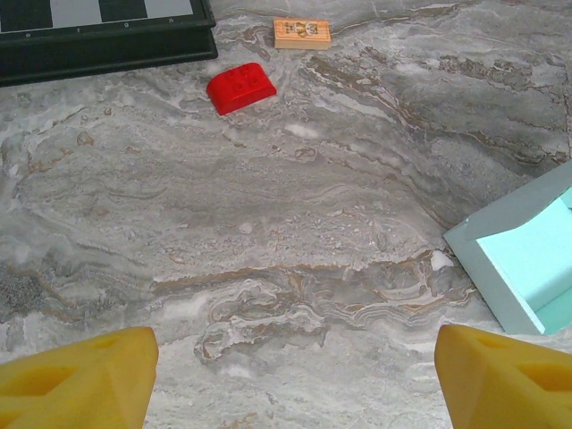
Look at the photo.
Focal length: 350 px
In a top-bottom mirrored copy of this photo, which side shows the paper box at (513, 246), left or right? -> Right
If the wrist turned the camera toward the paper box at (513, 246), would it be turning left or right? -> Right
